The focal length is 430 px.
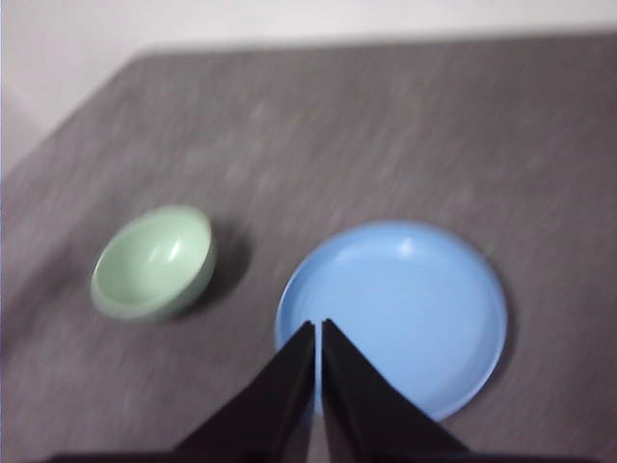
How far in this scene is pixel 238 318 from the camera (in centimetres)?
45.5

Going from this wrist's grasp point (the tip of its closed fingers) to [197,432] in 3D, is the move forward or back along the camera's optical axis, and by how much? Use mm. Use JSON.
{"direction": "back", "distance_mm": 51}

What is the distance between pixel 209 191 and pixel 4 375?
319 millimetres

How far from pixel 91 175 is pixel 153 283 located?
0.298 metres

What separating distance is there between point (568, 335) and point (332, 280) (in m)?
0.214

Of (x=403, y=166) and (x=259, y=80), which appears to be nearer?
(x=403, y=166)

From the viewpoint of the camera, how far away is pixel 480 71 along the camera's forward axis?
1.960ft

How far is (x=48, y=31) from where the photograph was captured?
100.0 centimetres

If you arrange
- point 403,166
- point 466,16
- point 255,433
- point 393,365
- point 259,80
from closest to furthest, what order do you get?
1. point 255,433
2. point 393,365
3. point 403,166
4. point 466,16
5. point 259,80

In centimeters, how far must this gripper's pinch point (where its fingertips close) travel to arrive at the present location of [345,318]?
30.4

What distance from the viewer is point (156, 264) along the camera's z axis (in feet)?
1.708

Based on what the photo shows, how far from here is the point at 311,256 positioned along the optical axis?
1.467 feet

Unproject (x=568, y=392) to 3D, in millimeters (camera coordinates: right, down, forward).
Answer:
(192, 124, 333)

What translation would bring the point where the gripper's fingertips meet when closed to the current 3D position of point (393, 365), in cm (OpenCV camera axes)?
(6.7, 8.8, 25.8)

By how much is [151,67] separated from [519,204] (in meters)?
0.768

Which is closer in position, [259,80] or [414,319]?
[414,319]

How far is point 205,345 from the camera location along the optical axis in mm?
445

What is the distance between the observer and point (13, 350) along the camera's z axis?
0.512 meters

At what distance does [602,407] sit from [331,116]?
466mm

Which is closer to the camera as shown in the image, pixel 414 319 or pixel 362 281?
pixel 414 319

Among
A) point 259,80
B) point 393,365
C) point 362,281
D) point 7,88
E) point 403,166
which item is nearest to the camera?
point 393,365

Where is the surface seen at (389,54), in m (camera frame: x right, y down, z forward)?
(0.116, -0.276, 0.685)

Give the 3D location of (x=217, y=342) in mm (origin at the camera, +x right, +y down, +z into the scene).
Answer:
(-101, 115, 443)

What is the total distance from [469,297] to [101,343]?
15.43 inches

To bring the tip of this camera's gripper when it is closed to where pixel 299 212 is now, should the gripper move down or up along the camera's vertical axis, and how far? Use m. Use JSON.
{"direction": "up", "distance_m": 0.051}

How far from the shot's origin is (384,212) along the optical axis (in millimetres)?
491

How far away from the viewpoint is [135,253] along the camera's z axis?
20.15 inches
